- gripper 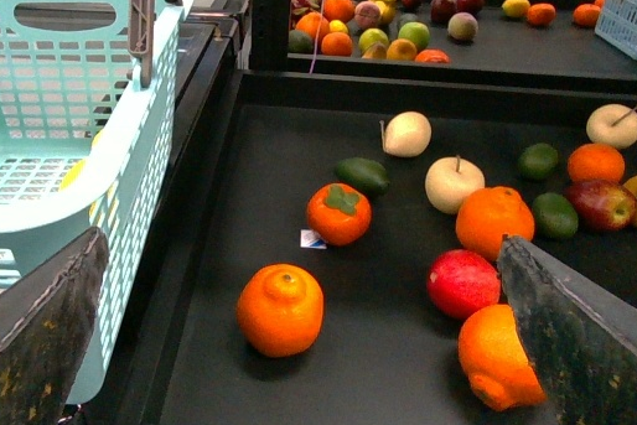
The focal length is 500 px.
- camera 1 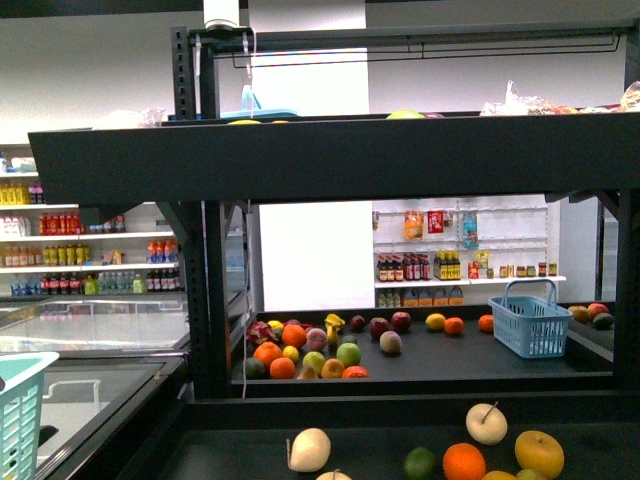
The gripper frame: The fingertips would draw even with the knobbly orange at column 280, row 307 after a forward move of 266 mm.
